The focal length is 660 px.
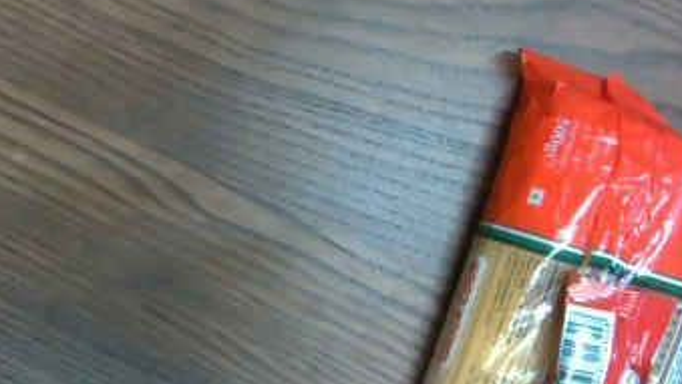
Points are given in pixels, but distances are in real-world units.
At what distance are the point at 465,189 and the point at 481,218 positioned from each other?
1.7 centimetres

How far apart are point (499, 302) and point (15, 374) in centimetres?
18.3

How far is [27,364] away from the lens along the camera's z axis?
0.776 ft

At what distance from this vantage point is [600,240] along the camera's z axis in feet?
0.77

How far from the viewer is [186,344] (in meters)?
0.25

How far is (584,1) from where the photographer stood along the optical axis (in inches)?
10.62

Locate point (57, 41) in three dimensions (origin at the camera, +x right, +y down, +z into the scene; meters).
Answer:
(-0.108, -0.058, 0.236)

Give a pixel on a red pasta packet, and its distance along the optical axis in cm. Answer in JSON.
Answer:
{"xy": [584, 302], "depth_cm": 23.0}

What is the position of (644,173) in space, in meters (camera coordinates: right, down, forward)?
(0.099, -0.006, 0.237)

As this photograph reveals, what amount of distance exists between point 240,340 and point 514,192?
0.374 ft

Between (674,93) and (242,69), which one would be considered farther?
(674,93)

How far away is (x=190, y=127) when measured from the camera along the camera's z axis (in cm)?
24.5

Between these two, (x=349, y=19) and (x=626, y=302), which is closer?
(x=626, y=302)

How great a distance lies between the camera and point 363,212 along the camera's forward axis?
257 millimetres

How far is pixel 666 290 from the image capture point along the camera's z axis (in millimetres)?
236

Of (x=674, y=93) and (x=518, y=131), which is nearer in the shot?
(x=518, y=131)

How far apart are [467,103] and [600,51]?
5.5cm

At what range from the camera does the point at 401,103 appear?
0.849ft
